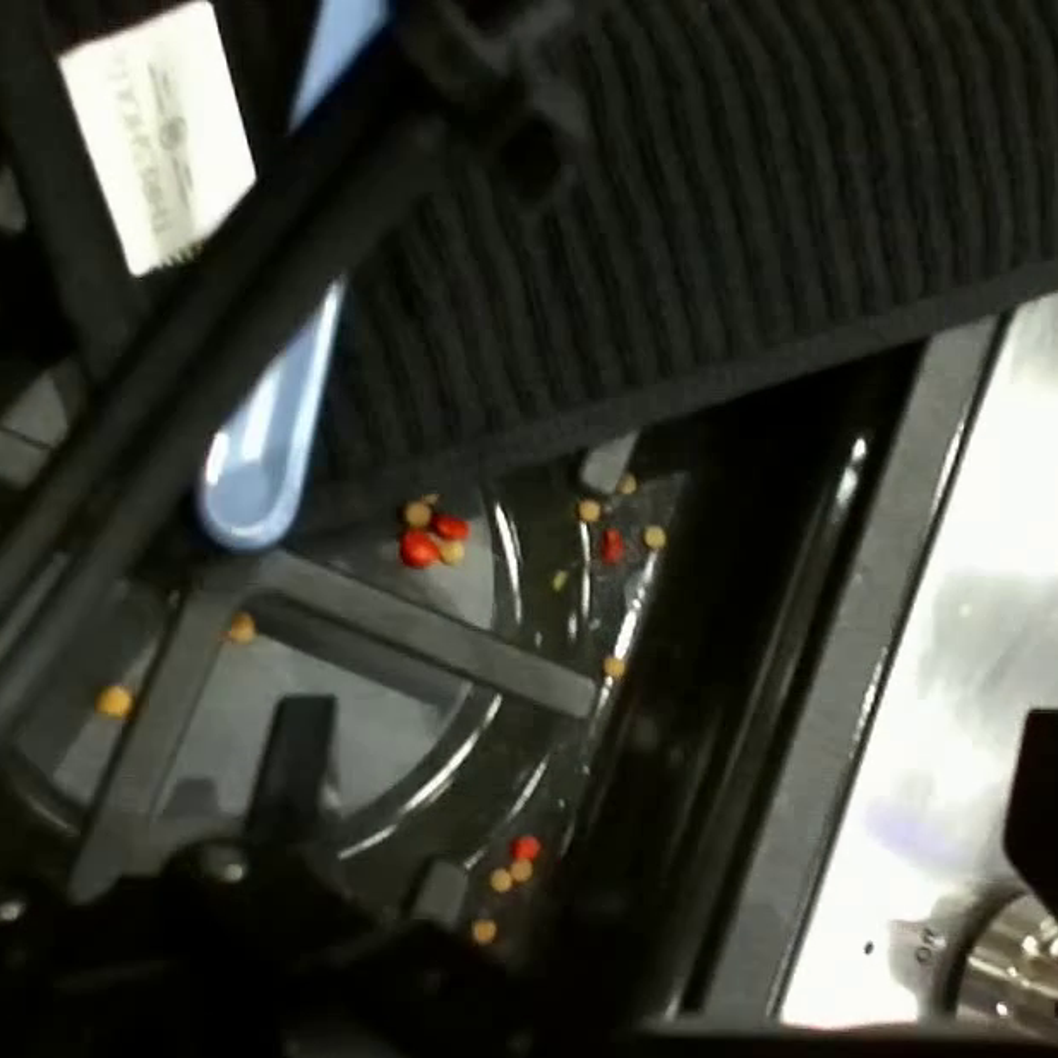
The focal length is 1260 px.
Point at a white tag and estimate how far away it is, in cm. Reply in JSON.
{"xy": [143, 74], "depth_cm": 22.4}
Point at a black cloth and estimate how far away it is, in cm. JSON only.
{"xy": [873, 165], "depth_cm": 25.0}
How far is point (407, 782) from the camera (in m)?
0.28
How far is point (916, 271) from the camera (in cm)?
25.2
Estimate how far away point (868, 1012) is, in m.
0.28
